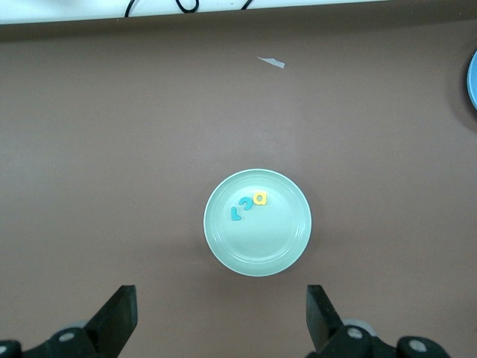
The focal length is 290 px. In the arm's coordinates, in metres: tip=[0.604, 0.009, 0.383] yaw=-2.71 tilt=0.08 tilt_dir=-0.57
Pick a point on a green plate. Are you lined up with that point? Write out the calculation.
Green plate: pixel (257, 215)
Going straight down, the gripper lands at: (244, 210)
Offset right in the image ≈ 0.025 m
Offset up in the image ≈ -0.011 m
Image right, in the arm's axes = (cos(yaw), sin(yaw)) = (cos(-2.71), sin(-2.71)) = (-0.908, -0.418)
Image up, in the arm's axes = (-sin(yaw), cos(yaw)) = (0.418, -0.908)
Move = offset right * image right + offset up * image up = 0.025 * (-0.908, -0.418) + (-0.011) * (0.418, -0.908) = (-0.027, 0.000) m
Goal = tip + move = (0.604, 0.009) + (-0.027, 0.000) = (0.577, 0.009) m
Distance to move = sqrt((-0.027)^2 + 0.000^2) = 0.027 m
Lined up (within 0.02 m)? 0.027 >= 0.02, so no
